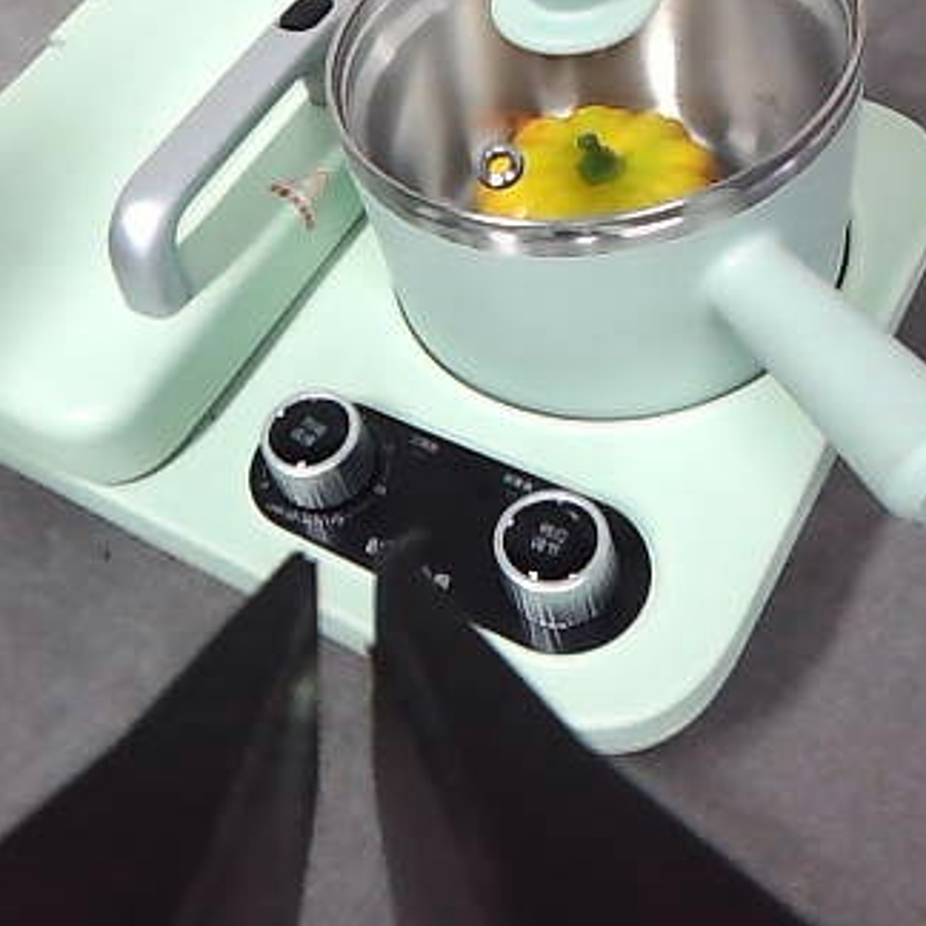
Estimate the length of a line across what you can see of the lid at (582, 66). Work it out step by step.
True size ≈ 15.4 cm
Edge pixels: (339, 114), (861, 13)
Size in pixels = sqrt((861 - 339)^2 + (114 - 13)^2) = 532 px
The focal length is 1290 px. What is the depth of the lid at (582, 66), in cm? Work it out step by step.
Distance from the camera = focal length * true size / size in pixels = 1290 * 15.4 / 532 = 37.3 cm
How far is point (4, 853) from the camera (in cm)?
7.4
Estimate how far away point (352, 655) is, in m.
0.434
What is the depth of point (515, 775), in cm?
8.1
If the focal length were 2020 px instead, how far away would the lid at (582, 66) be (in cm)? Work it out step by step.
Distance from the camera = focal length * true size / size in pixels = 2020 * 15.4 / 532 = 58.5 cm
